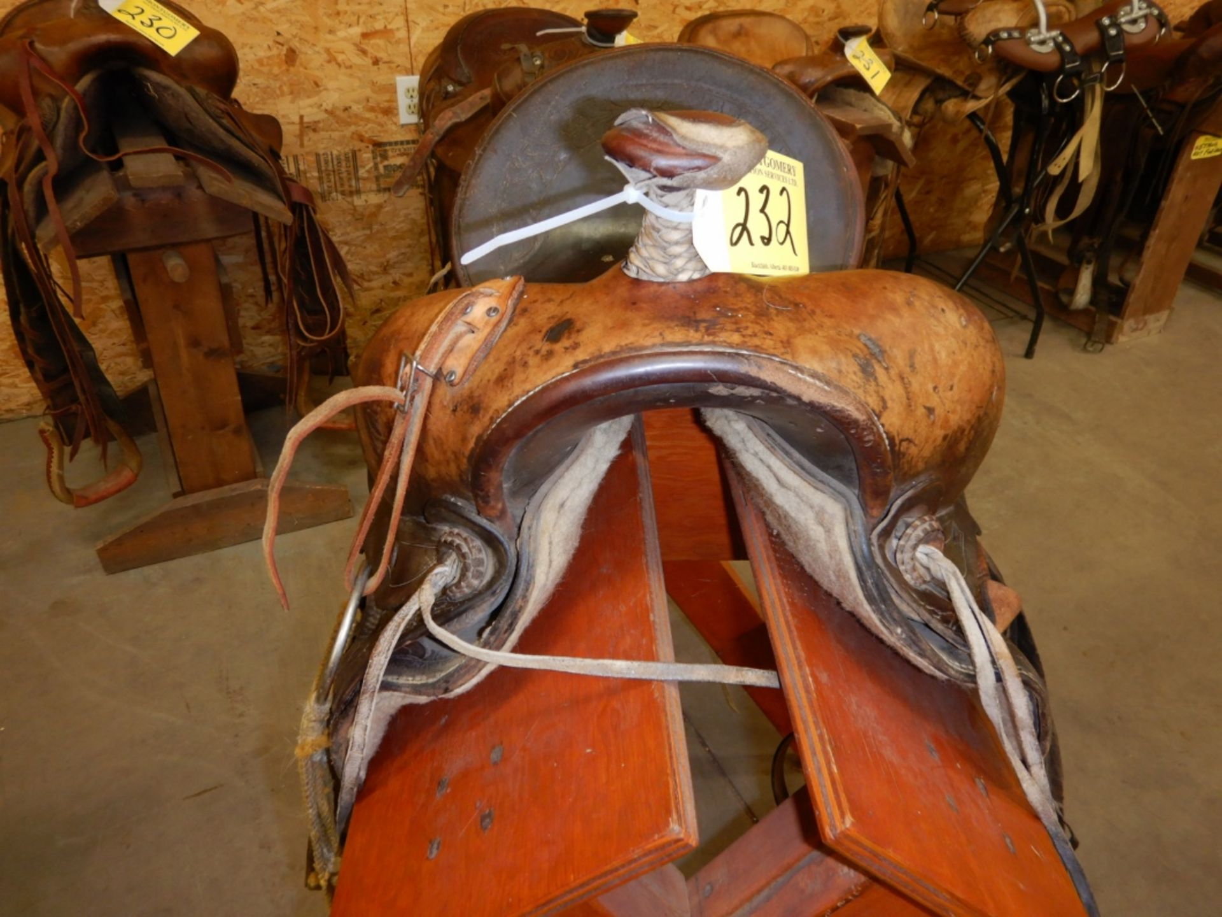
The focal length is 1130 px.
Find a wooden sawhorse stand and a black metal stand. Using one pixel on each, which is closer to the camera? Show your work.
Wooden sawhorse stand: pixel (184, 348), depth ≈ 175.5 cm
Black metal stand: pixel (1016, 208), depth ≈ 255.3 cm
Compare the depths: 175.5 < 255.3
Closer: wooden sawhorse stand
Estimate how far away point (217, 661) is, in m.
1.688
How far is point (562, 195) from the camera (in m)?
1.089
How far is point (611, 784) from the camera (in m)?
0.766
